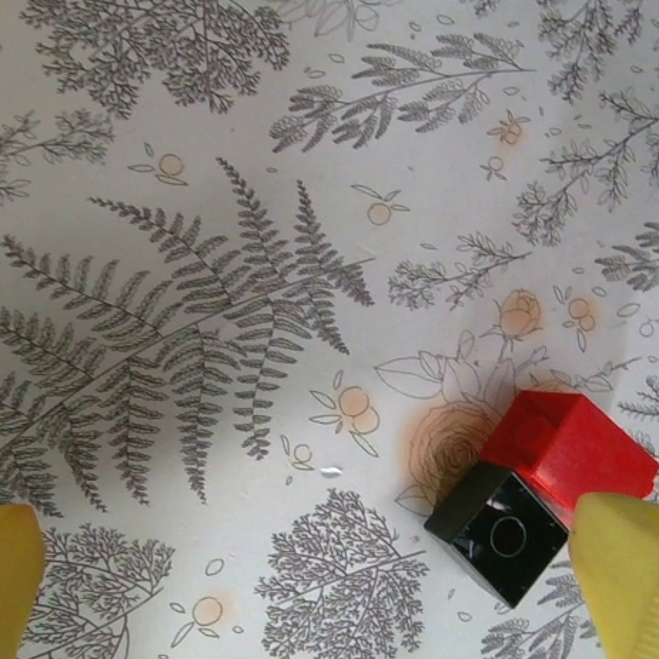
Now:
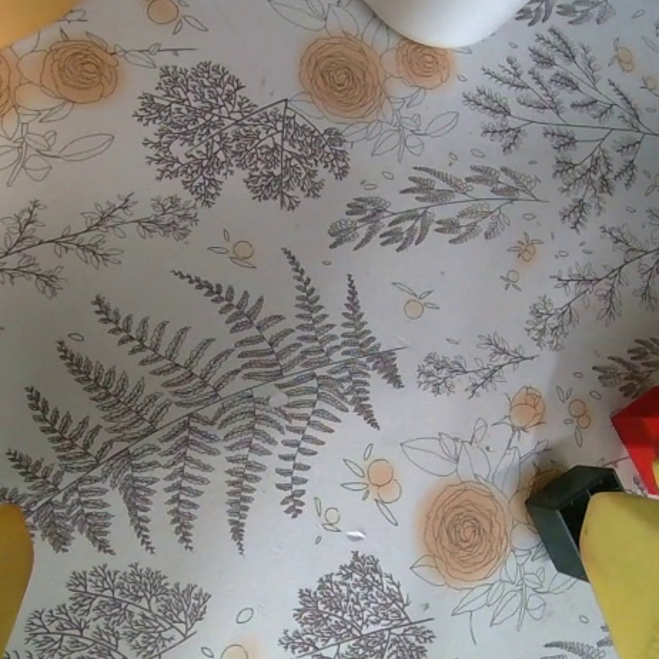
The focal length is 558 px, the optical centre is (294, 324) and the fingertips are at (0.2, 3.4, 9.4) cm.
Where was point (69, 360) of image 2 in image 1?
out of view
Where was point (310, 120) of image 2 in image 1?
[236, 1]
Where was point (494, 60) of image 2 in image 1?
out of view
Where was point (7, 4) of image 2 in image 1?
out of view
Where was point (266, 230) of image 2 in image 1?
[195, 139]
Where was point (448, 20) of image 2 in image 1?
out of view
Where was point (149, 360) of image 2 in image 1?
[75, 302]
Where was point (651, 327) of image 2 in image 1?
out of view
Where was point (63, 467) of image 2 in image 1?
out of view
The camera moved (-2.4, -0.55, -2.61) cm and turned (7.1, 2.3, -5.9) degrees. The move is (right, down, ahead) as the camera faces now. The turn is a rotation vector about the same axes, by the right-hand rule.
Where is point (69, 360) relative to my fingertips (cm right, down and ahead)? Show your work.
Same point in image 1: out of view, so can't triangulate
Depth ≈ 18.9 cm
Right of the camera = (x - centre x) * depth / focal length = (69 - 294) * 18.9 / 558 = -7.6 cm
Down from the camera = (y - centre y) * depth / focal length = (360 - 324) * 18.9 / 558 = 1.2 cm
Offset = (right, down, depth) - fingertips = (-7.6, 1.2, 18.9) - (0.2, 3.4, 9.4) = (-7.8, -2.2, 9.5) cm
Between the fingers? no
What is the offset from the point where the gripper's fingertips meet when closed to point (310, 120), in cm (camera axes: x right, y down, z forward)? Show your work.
Same point in image 1: (236, 1)
Lens distortion: small
Corrected for the turn = (236, 1) rotated by (-7.1, -2.3, 5.9) degrees = (246, 81)
Parallax in x = 246 - 310 = -64 px
Pixels from centre = 246 - 294 = -48 px
Depth = (focal length * move right - pixels from centre * move ahead) / parallax = (558 * (-2.4) - (-48) * (-2.61)) / (-64) = (-1339.2 - 125.28) / (-64) = -1464.48 / (-64) = 22.9 cm
Right of the camera = (x - centre x) * depth / focal length = (310 - 294) * 22.9 / 558 = 0.7 cm
Down from the camera = (y - centre y) * depth / focal length = (120 - 324) * 22.9 / 558 = -8.4 cm
Offset = (right, down, depth) - fingertips = (0.7, -8.4, 22.9) - (0.2, 3.4, 9.4) = (0.5, -11.8, 13.5) cm
Between the fingers? no
